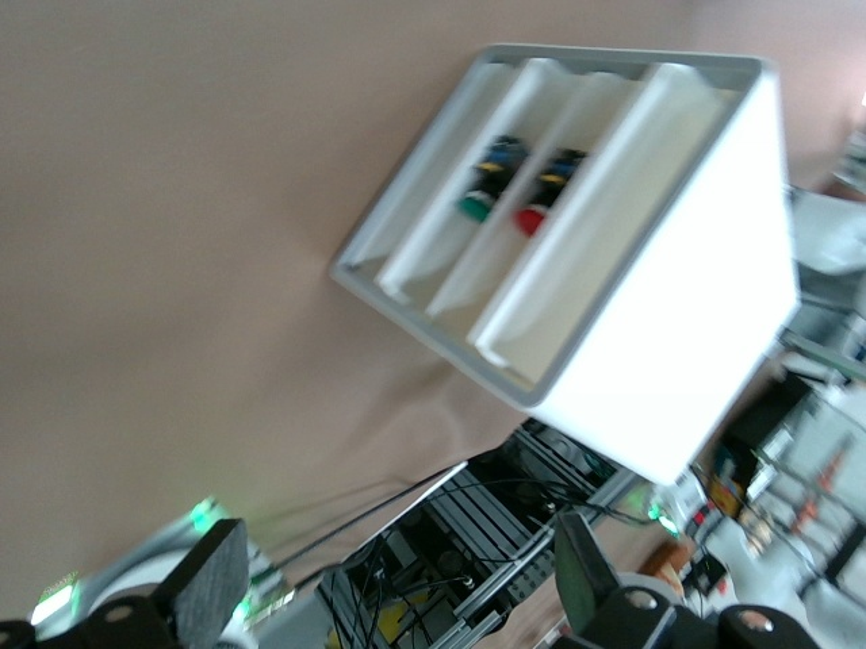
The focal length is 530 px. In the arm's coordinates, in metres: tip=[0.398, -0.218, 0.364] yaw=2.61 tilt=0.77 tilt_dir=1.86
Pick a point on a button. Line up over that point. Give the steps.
Button: pixel (544, 194)
Spot straight below the gripper: (152, 204)
Offset right in the image ≈ 0.268 m
Offset up in the image ≈ -0.005 m
Image right, in the arm's axes = (cos(yaw), sin(yaw)) = (cos(2.61), sin(2.61)) = (-0.862, 0.507)
Image up, in the arm's axes = (-sin(yaw), cos(yaw)) = (-0.507, -0.862)
Move = offset right · image right + offset up · image up = 0.268 · (-0.862, 0.507) + (-0.005) · (-0.507, -0.862) = (-0.228, 0.140) m
New position = tip + move = (0.398, -0.218) + (-0.228, 0.140) = (0.170, -0.078) m
Distance to move = √((-0.228)² + 0.140²) = 0.268 m
Lined up already (within 0.02 m)? 0.268 ≥ 0.02, so no
